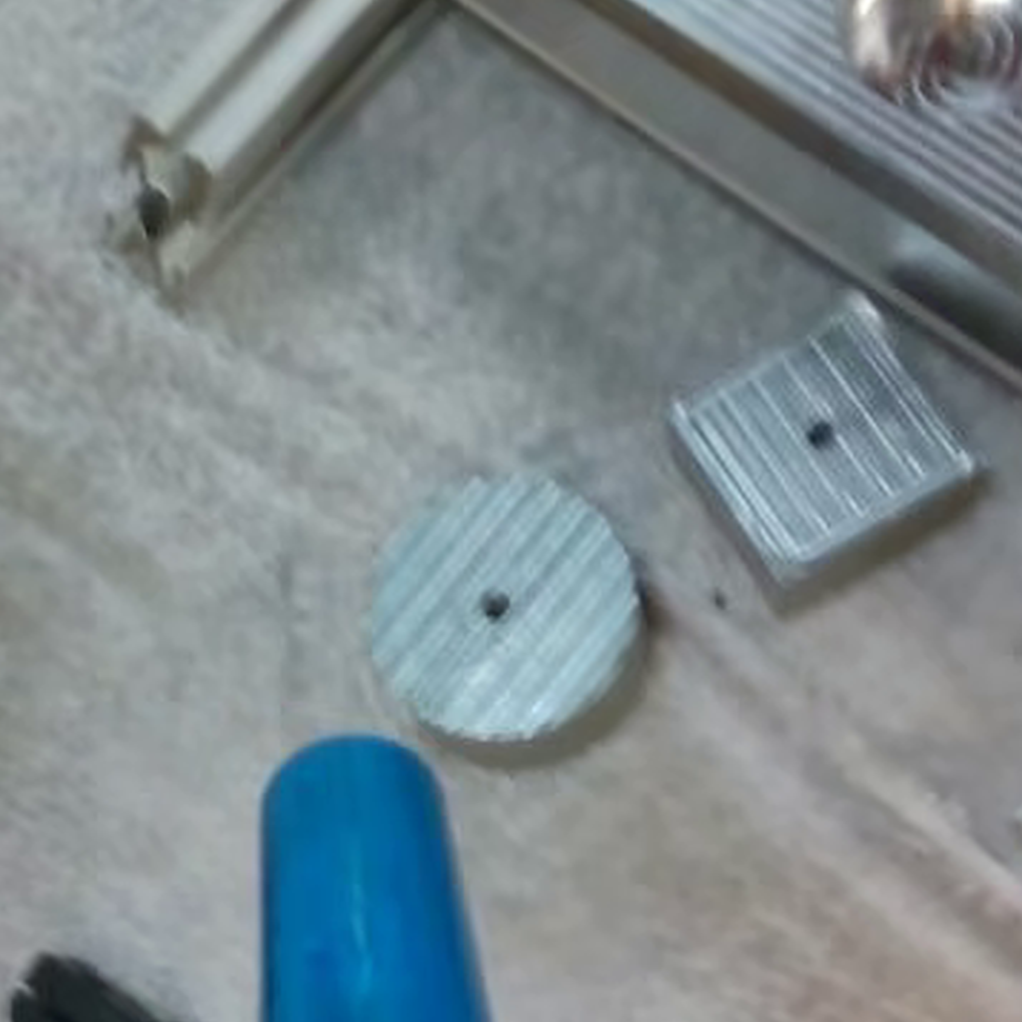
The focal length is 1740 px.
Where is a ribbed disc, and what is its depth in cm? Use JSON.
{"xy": [505, 614], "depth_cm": 31.3}
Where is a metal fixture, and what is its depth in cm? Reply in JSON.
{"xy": [817, 453], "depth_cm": 30.3}
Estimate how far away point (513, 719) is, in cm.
30.7
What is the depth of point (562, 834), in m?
0.328
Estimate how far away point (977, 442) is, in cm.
32.4
